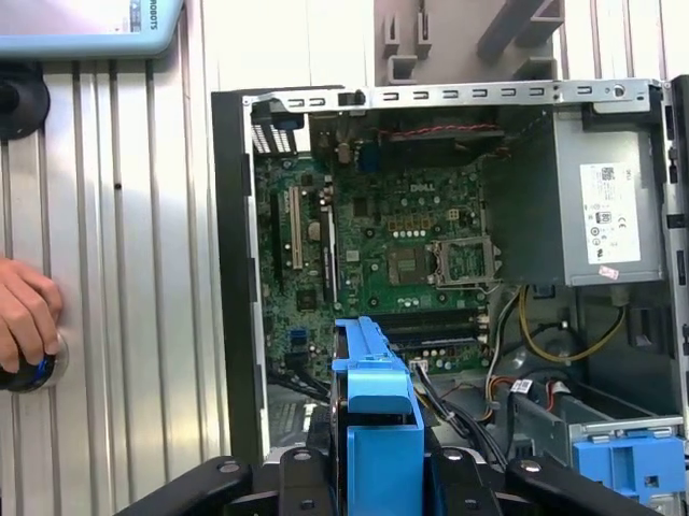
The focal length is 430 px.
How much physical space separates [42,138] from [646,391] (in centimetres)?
65.4

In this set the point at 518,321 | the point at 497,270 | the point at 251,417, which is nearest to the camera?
the point at 251,417

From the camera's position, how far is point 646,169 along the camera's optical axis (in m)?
0.33

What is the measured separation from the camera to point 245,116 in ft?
1.01

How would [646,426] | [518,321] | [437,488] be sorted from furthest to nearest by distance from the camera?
[518,321], [646,426], [437,488]

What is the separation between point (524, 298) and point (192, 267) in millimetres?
362

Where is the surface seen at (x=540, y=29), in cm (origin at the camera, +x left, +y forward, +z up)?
(-21.7, 46.2, 25.8)

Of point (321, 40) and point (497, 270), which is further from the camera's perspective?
point (321, 40)

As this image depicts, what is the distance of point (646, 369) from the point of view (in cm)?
36.1

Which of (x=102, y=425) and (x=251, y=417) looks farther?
(x=102, y=425)

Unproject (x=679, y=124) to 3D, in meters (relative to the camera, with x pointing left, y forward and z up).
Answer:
(-0.258, 0.323, 0.108)

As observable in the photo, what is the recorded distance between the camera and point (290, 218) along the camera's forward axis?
0.46 metres

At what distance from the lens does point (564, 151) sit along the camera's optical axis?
13.00 inches

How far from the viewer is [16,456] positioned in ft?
1.48

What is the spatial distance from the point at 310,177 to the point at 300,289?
0.12 meters

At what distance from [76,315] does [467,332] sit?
0.42 metres

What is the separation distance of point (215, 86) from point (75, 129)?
0.16 meters

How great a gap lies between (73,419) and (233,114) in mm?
380

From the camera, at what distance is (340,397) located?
0.12 meters

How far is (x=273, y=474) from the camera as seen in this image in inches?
4.24

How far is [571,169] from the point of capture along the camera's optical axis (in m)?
0.33

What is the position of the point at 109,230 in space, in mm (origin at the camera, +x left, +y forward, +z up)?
(258, 468, 37)

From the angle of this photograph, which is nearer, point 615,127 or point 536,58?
point 615,127
